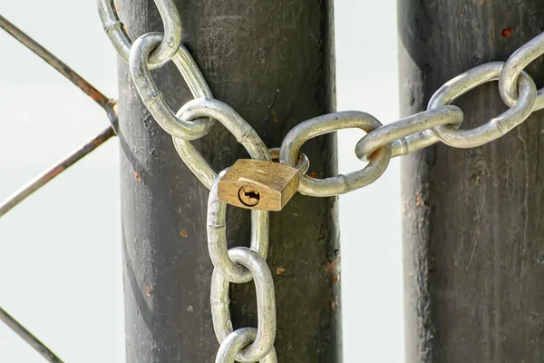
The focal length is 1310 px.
[INFO] true width of the chain loop @ (327, 128) (metres): 0.034
[INFO] depth of the chain loop @ (327, 128) (metres): 0.536
[INFO] range to the padlock @ (258, 184) (metres): 0.517
